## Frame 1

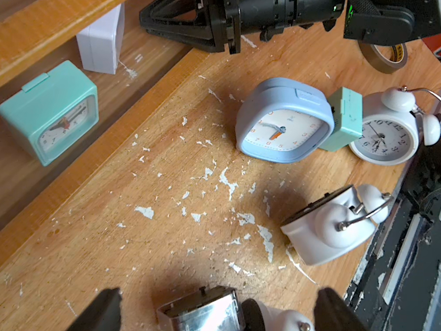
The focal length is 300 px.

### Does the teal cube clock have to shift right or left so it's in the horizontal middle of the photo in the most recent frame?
right

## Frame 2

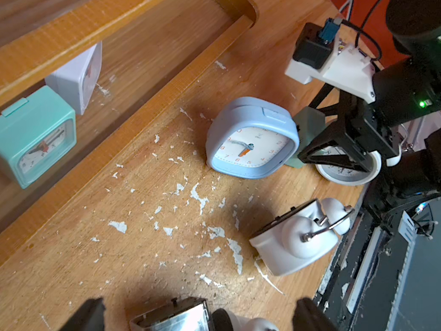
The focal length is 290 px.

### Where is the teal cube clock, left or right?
left

